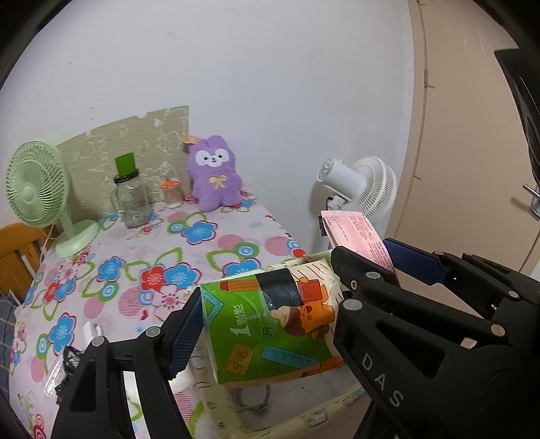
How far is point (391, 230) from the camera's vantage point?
3.688ft

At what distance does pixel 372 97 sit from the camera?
684 mm

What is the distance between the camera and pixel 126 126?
1.371ft

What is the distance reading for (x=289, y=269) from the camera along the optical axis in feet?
0.351

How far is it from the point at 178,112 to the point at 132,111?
0.143 meters

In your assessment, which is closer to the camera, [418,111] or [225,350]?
[225,350]

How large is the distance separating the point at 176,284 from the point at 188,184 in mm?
390

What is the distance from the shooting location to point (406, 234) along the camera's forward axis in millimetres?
1016

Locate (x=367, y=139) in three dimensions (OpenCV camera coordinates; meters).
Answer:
(0.429, -0.436, 0.797)

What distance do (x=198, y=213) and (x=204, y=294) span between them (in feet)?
1.483

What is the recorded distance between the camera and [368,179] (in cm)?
63.8

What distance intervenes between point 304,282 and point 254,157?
0.620 metres

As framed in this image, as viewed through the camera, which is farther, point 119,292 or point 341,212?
point 119,292

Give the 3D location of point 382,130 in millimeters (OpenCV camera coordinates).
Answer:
(528, -506, 802)

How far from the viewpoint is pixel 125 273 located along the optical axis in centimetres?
32.3

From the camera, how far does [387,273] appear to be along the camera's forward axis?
85 millimetres

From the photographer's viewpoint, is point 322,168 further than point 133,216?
Yes
